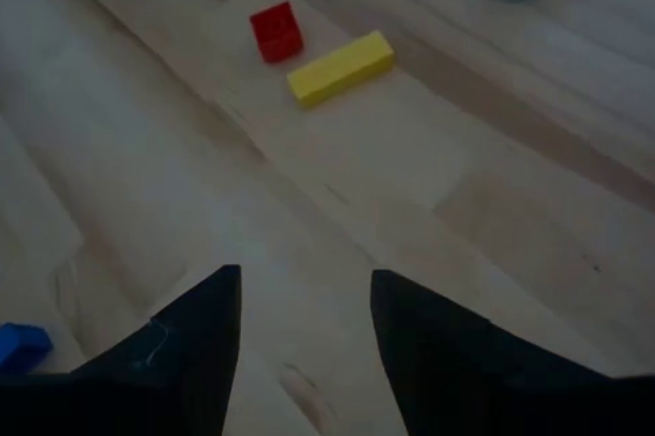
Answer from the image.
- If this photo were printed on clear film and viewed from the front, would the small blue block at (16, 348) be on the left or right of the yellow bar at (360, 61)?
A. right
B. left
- B.
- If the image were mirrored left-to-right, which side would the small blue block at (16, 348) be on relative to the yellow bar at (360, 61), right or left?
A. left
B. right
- B.
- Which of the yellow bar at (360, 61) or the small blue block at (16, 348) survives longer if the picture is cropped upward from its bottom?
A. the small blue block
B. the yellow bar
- B.
